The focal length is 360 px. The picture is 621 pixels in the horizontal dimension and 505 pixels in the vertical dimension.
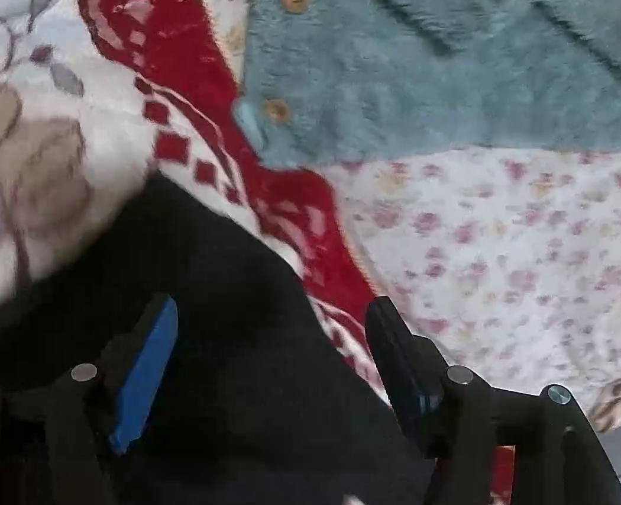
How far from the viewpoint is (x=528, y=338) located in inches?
21.22

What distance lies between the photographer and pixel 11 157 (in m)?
0.13

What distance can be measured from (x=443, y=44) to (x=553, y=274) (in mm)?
396

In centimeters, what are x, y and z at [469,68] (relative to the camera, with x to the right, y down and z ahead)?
(17.4, -18.7, 32.4)

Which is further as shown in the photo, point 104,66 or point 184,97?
point 184,97

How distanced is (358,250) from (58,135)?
334 millimetres

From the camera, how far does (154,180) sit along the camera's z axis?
209 mm

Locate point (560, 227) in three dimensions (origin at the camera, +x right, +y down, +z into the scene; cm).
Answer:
(36.9, -2.6, 44.3)

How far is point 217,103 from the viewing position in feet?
0.96

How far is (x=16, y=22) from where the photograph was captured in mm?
141

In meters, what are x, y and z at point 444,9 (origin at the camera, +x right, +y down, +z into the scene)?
(0.140, -0.231, 0.281)

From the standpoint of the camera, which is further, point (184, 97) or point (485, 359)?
point (485, 359)

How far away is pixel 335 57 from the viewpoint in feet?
1.00

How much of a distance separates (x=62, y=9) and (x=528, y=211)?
1.803ft

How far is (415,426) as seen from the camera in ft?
0.26

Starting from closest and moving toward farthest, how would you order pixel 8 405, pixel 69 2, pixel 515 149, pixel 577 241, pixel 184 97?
pixel 8 405 → pixel 69 2 → pixel 184 97 → pixel 515 149 → pixel 577 241

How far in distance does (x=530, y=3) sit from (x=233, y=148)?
0.34m

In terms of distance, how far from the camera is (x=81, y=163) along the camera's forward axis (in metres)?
0.17

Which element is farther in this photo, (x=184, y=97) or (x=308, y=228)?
(x=308, y=228)

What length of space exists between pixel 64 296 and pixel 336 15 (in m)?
0.32

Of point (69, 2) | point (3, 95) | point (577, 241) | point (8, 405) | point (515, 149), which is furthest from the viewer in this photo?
point (577, 241)

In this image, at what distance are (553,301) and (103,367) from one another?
651mm

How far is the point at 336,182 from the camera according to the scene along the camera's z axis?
385mm
